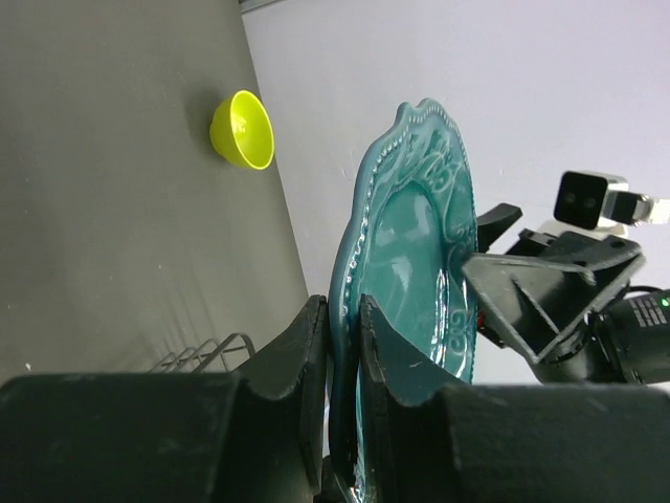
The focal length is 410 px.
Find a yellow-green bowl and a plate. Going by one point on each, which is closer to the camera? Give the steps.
Yellow-green bowl: at (252, 140), depth ≈ 62.7 cm
Plate: at (410, 235), depth ≈ 21.0 cm
Comparison: 21.0 < 62.7
Closer to the camera: plate
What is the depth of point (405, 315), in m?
0.21
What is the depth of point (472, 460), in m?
0.03
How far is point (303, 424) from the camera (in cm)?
6.8
